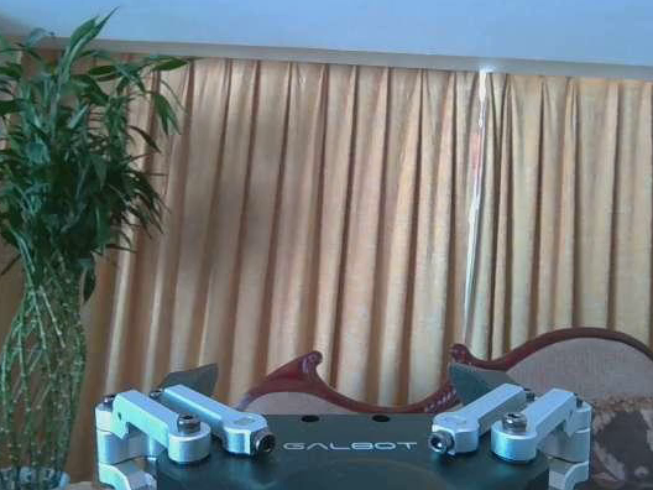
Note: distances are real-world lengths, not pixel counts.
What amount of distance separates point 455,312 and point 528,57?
1.238 metres

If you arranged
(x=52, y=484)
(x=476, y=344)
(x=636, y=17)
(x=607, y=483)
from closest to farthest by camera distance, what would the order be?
(x=607, y=483), (x=52, y=484), (x=636, y=17), (x=476, y=344)

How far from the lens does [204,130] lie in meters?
2.565

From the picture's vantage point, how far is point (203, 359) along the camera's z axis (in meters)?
2.386

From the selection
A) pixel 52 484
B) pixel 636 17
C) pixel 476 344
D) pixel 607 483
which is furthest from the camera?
pixel 476 344

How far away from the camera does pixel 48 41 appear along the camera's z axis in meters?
2.453

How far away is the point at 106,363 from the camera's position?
7.903 ft

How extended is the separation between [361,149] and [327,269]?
645 mm

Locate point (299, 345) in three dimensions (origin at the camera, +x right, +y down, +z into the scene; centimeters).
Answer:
(-13.4, 50.3, 240.9)

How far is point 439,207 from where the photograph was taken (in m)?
2.466

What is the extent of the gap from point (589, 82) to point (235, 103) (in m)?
1.845

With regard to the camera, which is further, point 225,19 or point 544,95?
point 544,95

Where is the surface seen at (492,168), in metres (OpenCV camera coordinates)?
(0.839, -0.384, 2.502)

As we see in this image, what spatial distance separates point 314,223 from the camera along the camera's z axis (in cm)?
249.9

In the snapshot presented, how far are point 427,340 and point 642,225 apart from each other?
3.989 ft

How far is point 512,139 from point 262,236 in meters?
1.377

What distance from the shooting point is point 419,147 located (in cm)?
252.7

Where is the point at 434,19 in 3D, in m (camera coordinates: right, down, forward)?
(0.438, -0.917, 2.014)

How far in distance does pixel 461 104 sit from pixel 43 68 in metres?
1.923

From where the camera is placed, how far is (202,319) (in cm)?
246.2

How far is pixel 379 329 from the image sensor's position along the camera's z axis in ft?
7.930

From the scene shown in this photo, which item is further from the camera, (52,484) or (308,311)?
(308,311)
